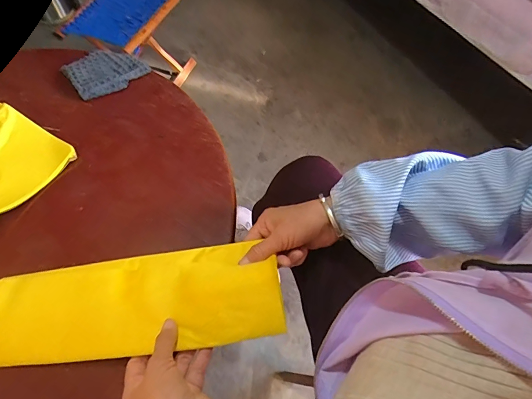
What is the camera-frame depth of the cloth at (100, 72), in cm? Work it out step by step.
Edges: (79, 95), (144, 62)
True span across the line of sight ≈ 13.5 cm
Apparent span = √((144 - 79)² + (95 - 62)²) = 73 px
Focal length ≈ 350 px
Distance from the camera = focal length · true span / apparent span = 350 · 13.5 / 73 = 64.7 cm
